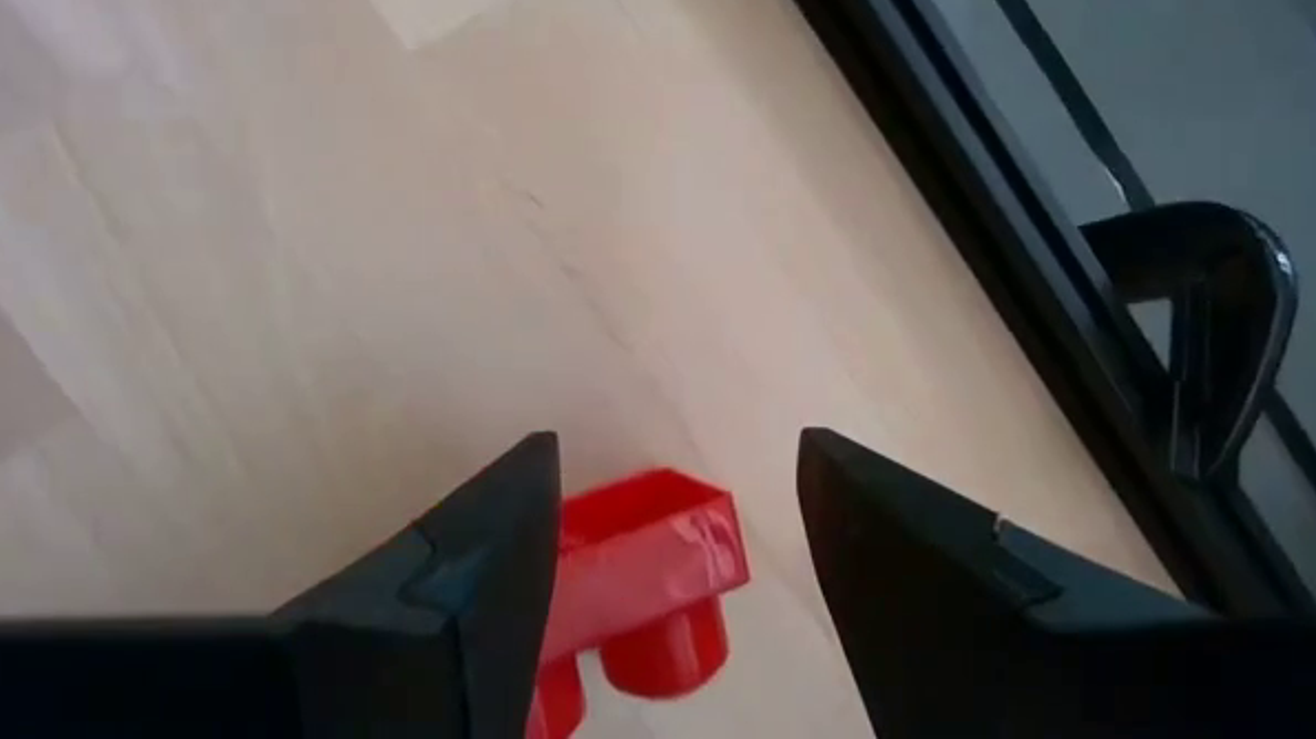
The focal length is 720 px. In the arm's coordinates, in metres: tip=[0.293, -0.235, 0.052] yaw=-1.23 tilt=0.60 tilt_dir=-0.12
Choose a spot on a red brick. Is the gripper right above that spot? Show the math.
Red brick: pixel (642, 587)
Spot straight below the gripper: (578, 465)
Offset right in the picture ≈ 0.005 m
Offset up in the picture ≈ -0.023 m
Picture right, in the arm's axes = (cos(yaw), sin(yaw)) = (cos(-1.23), sin(-1.23)) = (0.334, -0.942)
Picture up, in the arm's axes = (-sin(yaw), cos(yaw)) = (0.942, 0.334)
Move = offset right × picture right + offset up × picture up = 0.005 × (0.334, -0.942) + (-0.023) × (0.942, 0.334) = (-0.020, -0.012) m
New position = tip + move = (0.293, -0.235) + (-0.020, -0.012) = (0.273, -0.247) m
Length of the move = √((-0.020)² + (-0.012)²) = 0.023 m
Lined up (within 0.02 m)? 0.023 ≥ 0.02, so no
